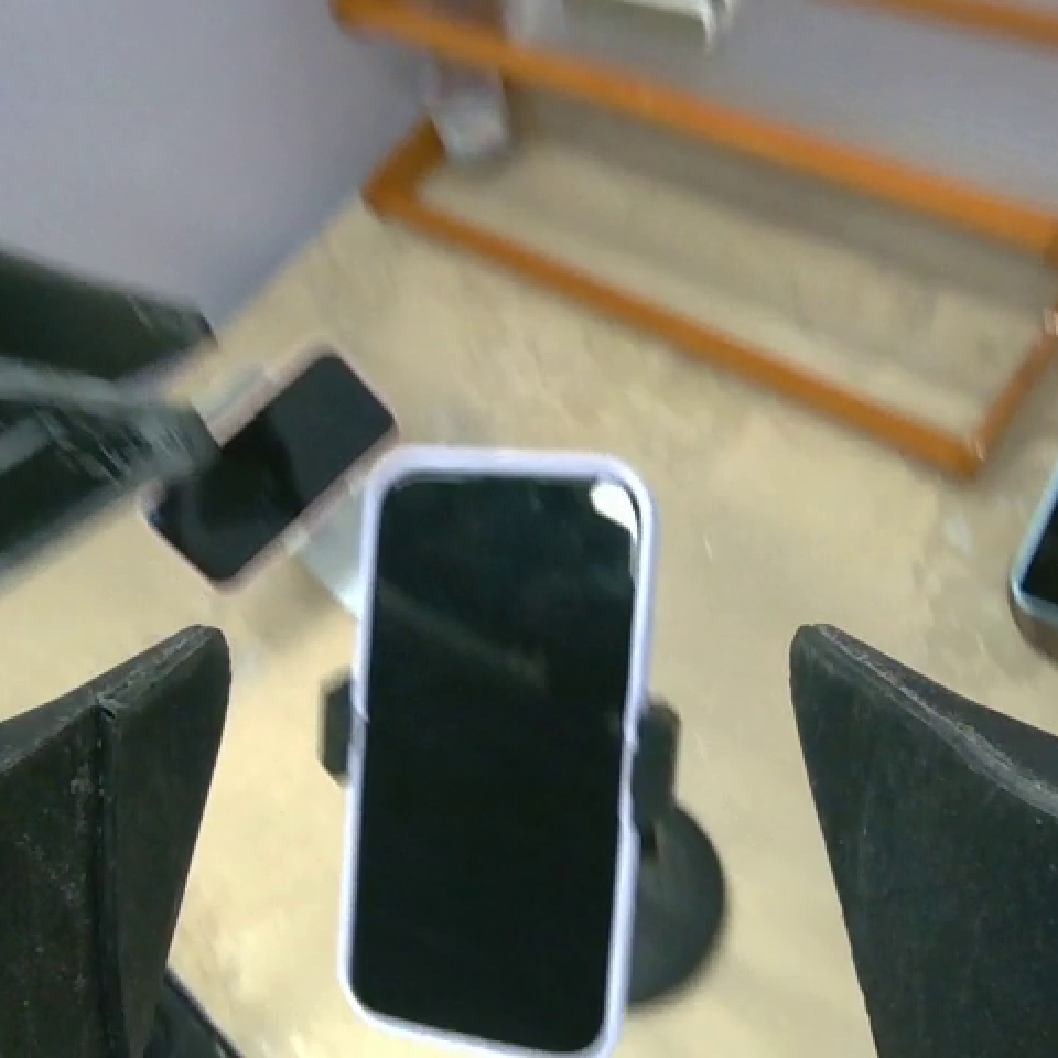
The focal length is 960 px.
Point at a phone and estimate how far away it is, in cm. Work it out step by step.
Position in the image: (510, 534)
Edges: (352, 744), (631, 758)
Size in the image = sqrt((631 - 352)^2 + (758 - 744)^2) = 279 px
Actual size: about 7.3 cm
Distance from the camera = focal length * actual size / size in the image = 960 * 7.3 / 279 = 25.1 cm
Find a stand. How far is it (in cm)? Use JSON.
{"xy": [677, 880], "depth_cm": 48.0}
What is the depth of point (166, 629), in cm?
63.5
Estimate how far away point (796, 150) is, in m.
0.485
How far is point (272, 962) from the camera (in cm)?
52.1
